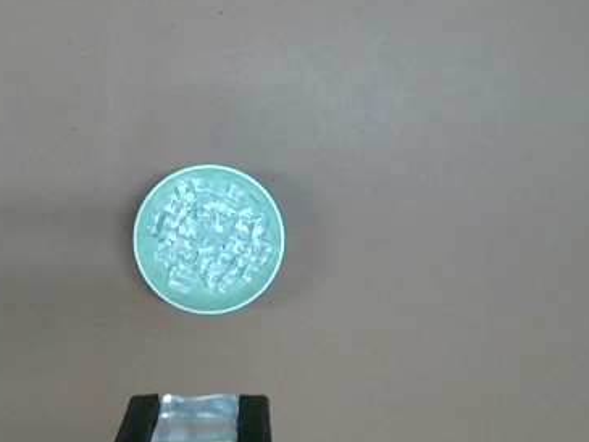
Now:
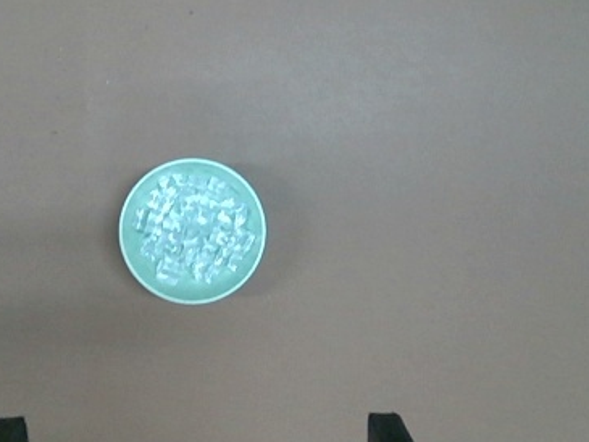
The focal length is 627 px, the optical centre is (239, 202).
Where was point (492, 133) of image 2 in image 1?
[525, 155]
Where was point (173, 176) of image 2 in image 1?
[192, 181]
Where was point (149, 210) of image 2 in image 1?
[165, 214]
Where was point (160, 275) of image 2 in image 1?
[173, 282]
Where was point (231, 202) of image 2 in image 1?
[250, 211]
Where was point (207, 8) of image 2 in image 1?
[237, 10]
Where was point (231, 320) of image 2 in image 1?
[242, 331]
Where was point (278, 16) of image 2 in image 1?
[310, 22]
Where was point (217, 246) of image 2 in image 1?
[232, 255]
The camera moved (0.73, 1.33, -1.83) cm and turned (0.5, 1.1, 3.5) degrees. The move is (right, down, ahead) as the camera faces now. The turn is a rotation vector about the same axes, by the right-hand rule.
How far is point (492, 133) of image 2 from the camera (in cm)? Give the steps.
In image 1: (525, 155)
Lens distortion: small
Corrected for the turn = (525, 155) rotated by (-0.5, -1.1, -3.5) degrees = (507, 144)
Parallax in x = 507 − 492 = 15 px
Pixels from centre = 507 − 239 = 268 px
Depth = (focal length × move right − pixels from centre × move ahead) / parallax = (627 × 0.73 − 268 × (-1.83)) / 15 = (457.71 − (-490.44)) / 15 = 948.15 / 15 = 63.2 cm
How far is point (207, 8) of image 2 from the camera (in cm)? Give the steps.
In image 1: (237, 10)
Lens distortion: small
Corrected for the turn = (237, 10) rotated by (-0.5, -1.1, -3.5) degrees = (213, 17)
Parallax in y = 17 − 8 = 9 px, too small to triangulate
Estimated depth ≈ 60.7 cm
